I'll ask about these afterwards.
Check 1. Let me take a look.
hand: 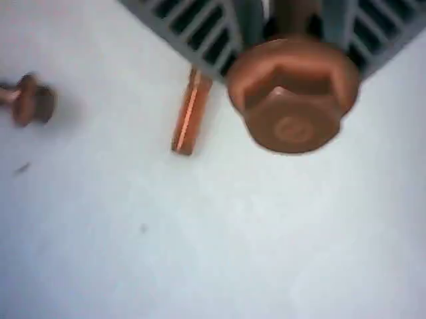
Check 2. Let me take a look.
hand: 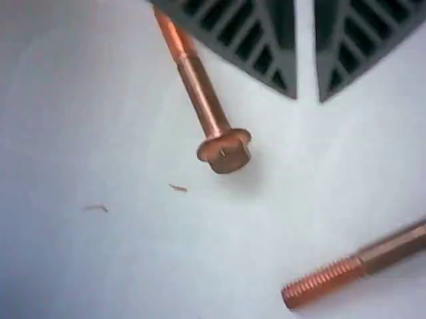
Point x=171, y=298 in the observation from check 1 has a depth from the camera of 0.29m.
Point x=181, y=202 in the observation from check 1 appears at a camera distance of 0.28m.
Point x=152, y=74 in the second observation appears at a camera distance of 0.22m.
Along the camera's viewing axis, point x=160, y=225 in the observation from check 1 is 0.28m out.
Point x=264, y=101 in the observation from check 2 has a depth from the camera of 0.24m.
